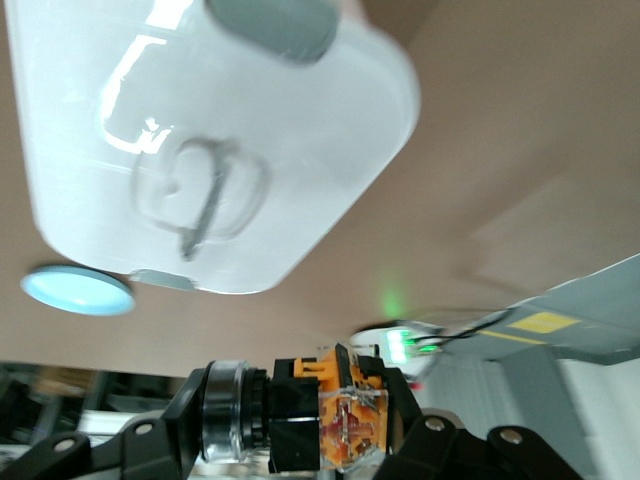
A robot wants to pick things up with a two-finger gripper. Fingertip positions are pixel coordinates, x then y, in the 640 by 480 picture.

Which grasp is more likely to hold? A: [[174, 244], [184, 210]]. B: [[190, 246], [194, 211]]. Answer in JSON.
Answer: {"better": "B", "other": "slips"}

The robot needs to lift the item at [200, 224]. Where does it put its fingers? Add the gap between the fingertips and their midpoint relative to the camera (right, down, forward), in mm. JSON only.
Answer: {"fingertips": [[169, 228], [220, 238]], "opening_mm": 44, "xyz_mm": [-113, -7, 344]}

